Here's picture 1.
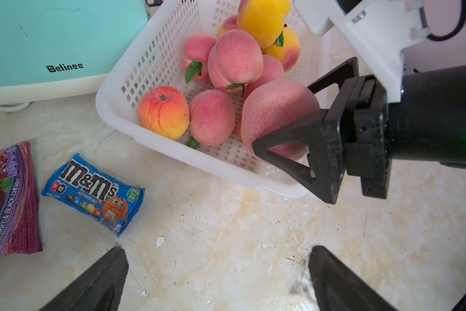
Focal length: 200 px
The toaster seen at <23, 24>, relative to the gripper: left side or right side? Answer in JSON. {"estimate": "left"}
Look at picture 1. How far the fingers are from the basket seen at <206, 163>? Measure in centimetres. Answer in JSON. {"estimate_cm": 11.3}
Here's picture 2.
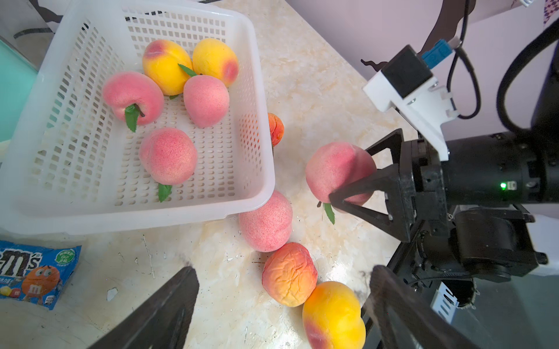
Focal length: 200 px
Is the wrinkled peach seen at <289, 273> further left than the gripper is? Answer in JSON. {"estimate": false}
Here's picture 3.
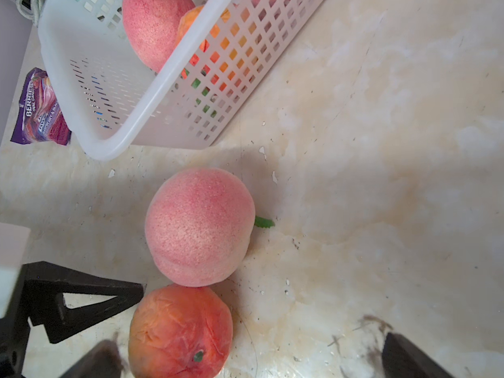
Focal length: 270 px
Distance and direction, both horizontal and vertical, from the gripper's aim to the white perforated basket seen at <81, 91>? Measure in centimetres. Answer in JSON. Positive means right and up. {"right_cm": -15.0, "up_cm": 6.1}
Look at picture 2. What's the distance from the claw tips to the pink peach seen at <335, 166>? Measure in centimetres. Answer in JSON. {"estimate_cm": 14.6}
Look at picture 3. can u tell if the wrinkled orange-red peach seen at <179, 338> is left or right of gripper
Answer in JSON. {"estimate": "left"}
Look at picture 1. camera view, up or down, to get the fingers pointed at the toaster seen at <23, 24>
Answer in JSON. {"estimate": "up"}
